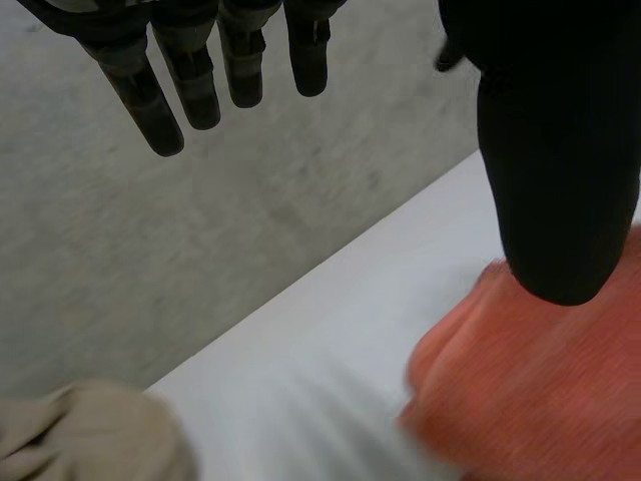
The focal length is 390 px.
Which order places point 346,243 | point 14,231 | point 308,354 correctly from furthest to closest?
1. point 346,243
2. point 14,231
3. point 308,354

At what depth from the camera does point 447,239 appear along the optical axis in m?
0.500

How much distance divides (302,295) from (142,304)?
23.8 centimetres

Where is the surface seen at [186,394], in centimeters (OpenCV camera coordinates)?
(-17.2, 19.2, 50.0)

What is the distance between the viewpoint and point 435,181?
76.6 cm

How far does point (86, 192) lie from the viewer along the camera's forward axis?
0.541 m

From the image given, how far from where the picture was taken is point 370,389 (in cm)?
32.8

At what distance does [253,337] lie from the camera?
0.551 metres

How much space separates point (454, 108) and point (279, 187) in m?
0.400

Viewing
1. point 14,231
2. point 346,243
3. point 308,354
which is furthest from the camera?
point 346,243

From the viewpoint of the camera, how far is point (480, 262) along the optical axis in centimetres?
41.2

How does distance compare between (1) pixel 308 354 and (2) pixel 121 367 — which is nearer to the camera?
(1) pixel 308 354

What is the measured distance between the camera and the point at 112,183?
0.553 metres

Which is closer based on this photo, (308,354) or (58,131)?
(308,354)

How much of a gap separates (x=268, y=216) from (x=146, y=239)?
7.44 inches

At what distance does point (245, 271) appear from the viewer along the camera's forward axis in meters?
0.639

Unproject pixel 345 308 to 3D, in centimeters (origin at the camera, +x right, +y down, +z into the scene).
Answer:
(2.9, 7.8, 48.1)

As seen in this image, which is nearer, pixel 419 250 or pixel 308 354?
pixel 308 354

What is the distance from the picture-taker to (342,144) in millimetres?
691

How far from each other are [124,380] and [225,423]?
27.1 cm

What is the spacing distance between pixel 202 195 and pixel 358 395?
401mm

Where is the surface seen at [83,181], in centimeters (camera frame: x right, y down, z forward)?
(-32.8, -8.6, 53.9)

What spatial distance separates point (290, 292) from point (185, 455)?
0.356 meters
